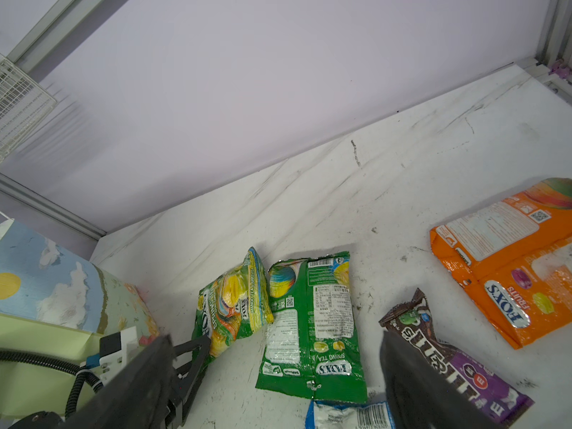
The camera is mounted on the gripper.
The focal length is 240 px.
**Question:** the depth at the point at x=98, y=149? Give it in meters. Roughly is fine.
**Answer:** ~0.55 meters

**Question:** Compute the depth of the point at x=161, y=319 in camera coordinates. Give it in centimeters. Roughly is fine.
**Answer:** ~47 centimeters

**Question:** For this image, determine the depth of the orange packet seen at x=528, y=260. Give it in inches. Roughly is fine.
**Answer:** ~10 inches

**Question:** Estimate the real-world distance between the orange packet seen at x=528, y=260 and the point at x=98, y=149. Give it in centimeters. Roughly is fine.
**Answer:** ~77 centimeters

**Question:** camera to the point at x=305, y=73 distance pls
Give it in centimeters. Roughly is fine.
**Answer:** ~44 centimeters

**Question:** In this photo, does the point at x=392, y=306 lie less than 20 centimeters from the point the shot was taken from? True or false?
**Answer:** False

